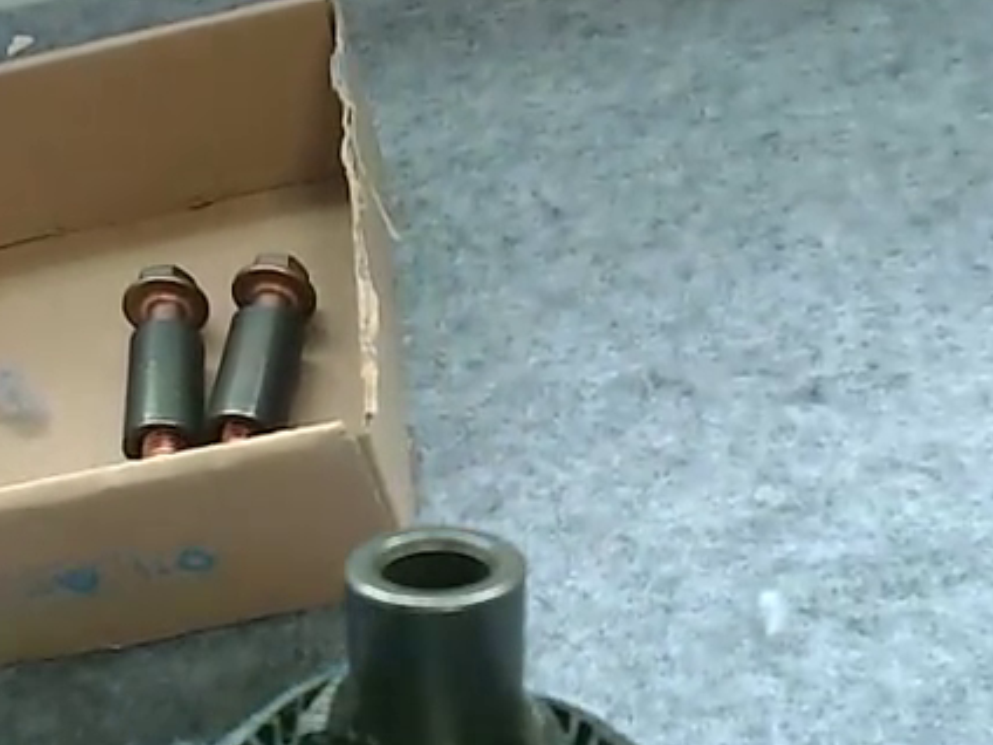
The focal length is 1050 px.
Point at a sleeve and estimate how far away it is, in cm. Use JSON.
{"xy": [436, 622], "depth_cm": 9.8}
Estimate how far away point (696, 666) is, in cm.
19.9
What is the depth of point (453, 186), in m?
0.296
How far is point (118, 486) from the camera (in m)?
0.180
